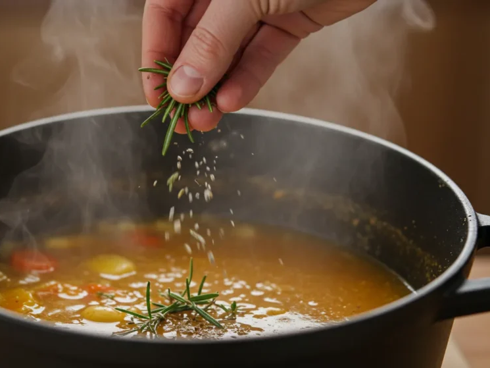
[request] Straight-line distance, the rosemary sprig @ (177, 306) to the carrot slice @ (31, 261)? Answer in cm. Leave out the unit.
[reply] 9.7
[request] Depth to the rosemary sprig @ (177, 306), please. Answer in cm. Leave out the unit.
[reply] 50.5
[request] Report the depth value at the vegetable piece @ (111, 264). Answer in cm. Leave out the unit.
[reply] 56.0
[request] How far is point (86, 232) from the vegetable piece @ (111, 264)? Answer in cm. Leave out the unit.
[reply] 4.3
[request] Give the 3D distance separating point (68, 234) and point (48, 164). Answer in cm. Leave out the unit.
[reply] 3.9
[request] what depth is point (48, 164) at
Answer in cm. Leave out the unit.
[reply] 59.1
[request] Is the carrot slice @ (31, 261) out past 26 centimetres from the camera?
[reply] Yes
[request] What distance is point (68, 234) from the camera at? Answer in cm. Leave out the unit.
[reply] 59.3
